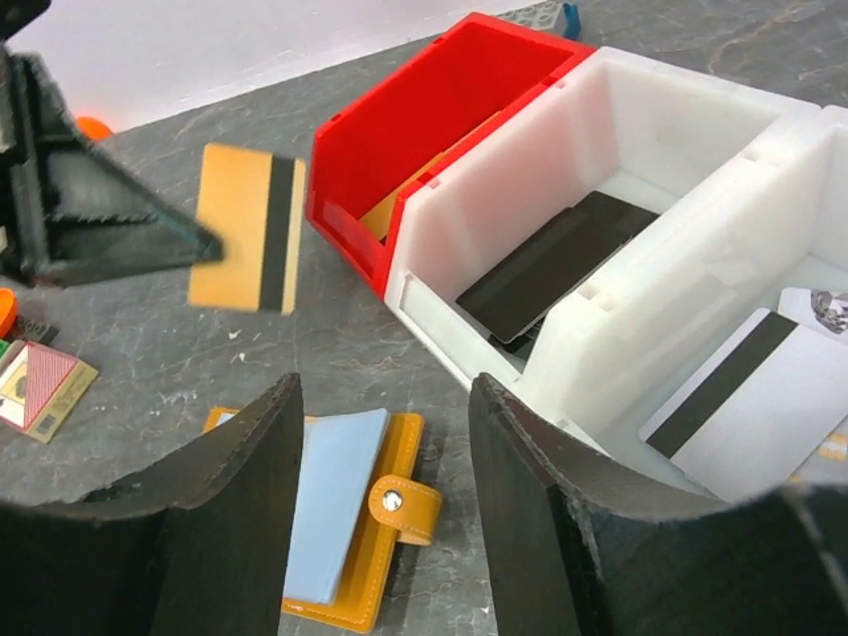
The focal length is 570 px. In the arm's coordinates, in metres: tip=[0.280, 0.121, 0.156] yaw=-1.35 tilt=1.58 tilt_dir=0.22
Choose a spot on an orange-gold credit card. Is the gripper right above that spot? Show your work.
Orange-gold credit card: at (252, 179)
Where the gripper would land: (516, 547)
Error right in the picture: about -0.087 m
Error up in the picture: about 0.163 m
Picture right, in the arm's axes = (cos(yaw), sin(yaw)) = (cos(-1.35), sin(-1.35)) = (0.219, -0.976)
Picture up, in the arm's axes = (-sin(yaw), cos(yaw)) = (0.976, 0.219)
Move = error right * picture right + error up * picture up = -0.087 * (0.219, -0.976) + 0.163 * (0.976, 0.219) = (0.140, 0.121) m
New position = tip + move = (0.280, 0.121) + (0.140, 0.121) = (0.420, 0.242) m
Distance to move = sqrt(0.140^2 + 0.121^2) = 0.185 m
Lined up (within 0.02 m)? 0.185 >= 0.02, so no
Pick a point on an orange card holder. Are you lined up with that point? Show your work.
Orange card holder: at (404, 502)
Where the gripper would land: (516, 547)
Error right in the picture: about -0.041 m
Error up in the picture: about 0.016 m
Picture right, in the arm's axes = (cos(yaw), sin(yaw)) = (cos(-1.35), sin(-1.35)) = (0.219, -0.976)
Picture up, in the arm's axes = (-sin(yaw), cos(yaw)) = (0.976, 0.219)
Move = error right * picture right + error up * picture up = -0.041 * (0.219, -0.976) + 0.016 * (0.976, 0.219) = (0.007, 0.044) m
New position = tip + move = (0.280, 0.121) + (0.007, 0.044) = (0.287, 0.165) m
Distance to move = sqrt(0.007^2 + 0.044^2) = 0.045 m
Lined up (within 0.02 m)? 0.045 >= 0.02, so no
